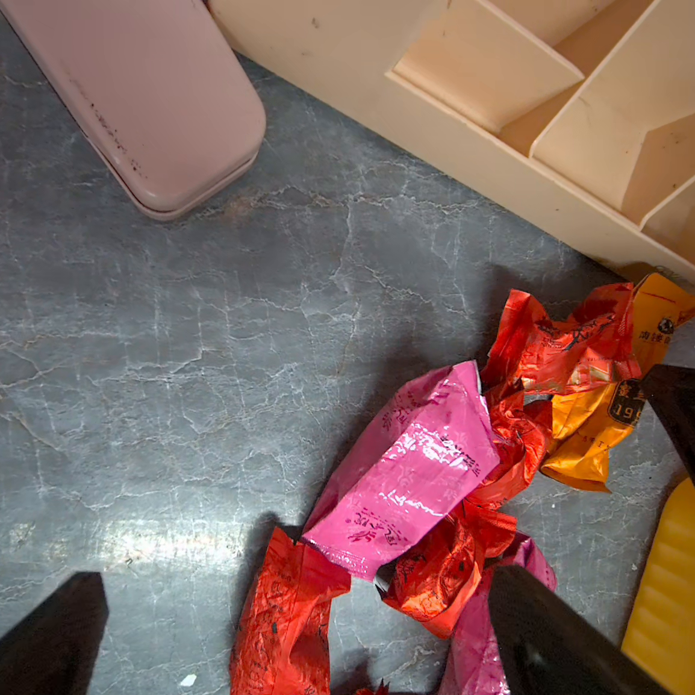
[request] Must the jaws be moved left so they line up with the pink tea bag at [421, 458]?
[reply] Nope
[request] distance left right from fingers to the red tea bag at [280, 663] in cm? Answer in a sentence.
[reply] In the left-right direction, the red tea bag at [280, 663] is displaced from the claw by 0.9 centimetres to the left.
[request] Along the gripper's pointing direction, would the red tea bag at [280, 663] lie beyond a 10 centimetres advance?
[reply] Nope
[request] Determine, in the wrist camera frame, whether the TCP must shift up or down to point straight at the red tea bag at [280, 663]. Answer in a sentence.
[reply] From the wrist cam's viewpoint, getting the tool on the red tea bag at [280, 663] means going down.
